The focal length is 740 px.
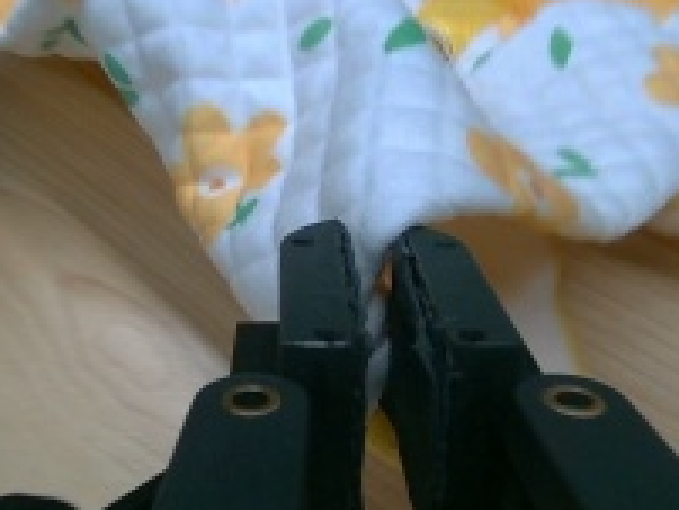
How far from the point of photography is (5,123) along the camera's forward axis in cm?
22.8

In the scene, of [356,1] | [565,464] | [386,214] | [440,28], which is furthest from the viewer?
[440,28]

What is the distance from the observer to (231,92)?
0.14 m

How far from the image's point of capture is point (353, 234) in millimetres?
107

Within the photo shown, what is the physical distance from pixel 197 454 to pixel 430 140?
2.80 inches

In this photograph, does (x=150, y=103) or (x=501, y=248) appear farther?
(x=501, y=248)

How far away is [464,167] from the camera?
0.12 meters

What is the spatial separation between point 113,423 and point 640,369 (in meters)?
0.12

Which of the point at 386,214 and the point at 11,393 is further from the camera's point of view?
the point at 11,393

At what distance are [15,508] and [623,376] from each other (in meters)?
0.15

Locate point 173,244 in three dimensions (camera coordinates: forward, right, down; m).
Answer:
(0.200, -0.046, -0.003)

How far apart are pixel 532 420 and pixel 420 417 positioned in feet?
0.05

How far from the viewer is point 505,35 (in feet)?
0.67

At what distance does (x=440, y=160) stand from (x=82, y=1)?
0.09 m

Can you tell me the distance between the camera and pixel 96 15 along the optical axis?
147 mm

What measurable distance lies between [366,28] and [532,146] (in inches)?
2.28

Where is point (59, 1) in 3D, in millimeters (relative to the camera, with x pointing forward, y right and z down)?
(157, -62, -56)

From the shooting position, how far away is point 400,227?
0.342 feet

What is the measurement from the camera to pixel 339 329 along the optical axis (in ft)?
0.25

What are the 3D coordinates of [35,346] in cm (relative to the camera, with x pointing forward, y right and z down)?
(18.2, -7.7, 2.3)

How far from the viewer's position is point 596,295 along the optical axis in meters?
0.19

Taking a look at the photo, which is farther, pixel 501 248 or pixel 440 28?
pixel 440 28

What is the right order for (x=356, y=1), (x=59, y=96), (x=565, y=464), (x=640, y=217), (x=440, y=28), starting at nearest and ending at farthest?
1. (x=565, y=464)
2. (x=356, y=1)
3. (x=640, y=217)
4. (x=440, y=28)
5. (x=59, y=96)
